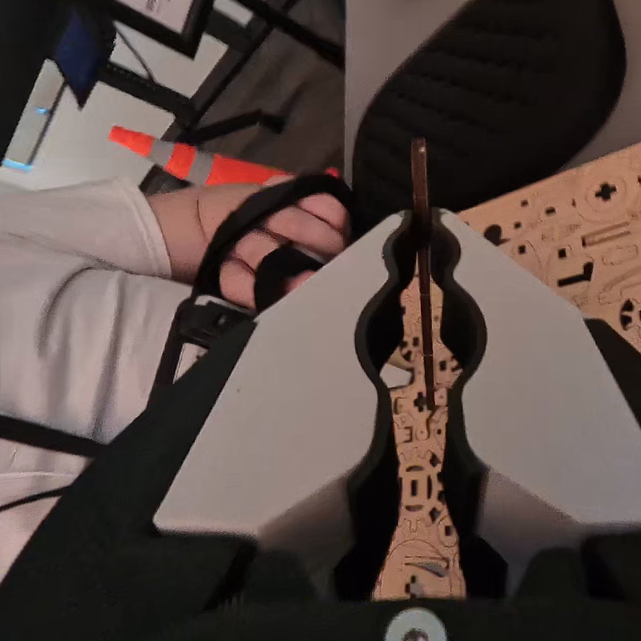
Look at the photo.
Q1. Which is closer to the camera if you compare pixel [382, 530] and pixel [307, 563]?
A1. pixel [307, 563]

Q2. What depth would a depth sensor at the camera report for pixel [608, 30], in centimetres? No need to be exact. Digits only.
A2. 20

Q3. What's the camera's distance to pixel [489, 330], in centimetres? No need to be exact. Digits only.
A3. 9

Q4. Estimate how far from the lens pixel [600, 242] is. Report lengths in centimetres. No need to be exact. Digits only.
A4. 20

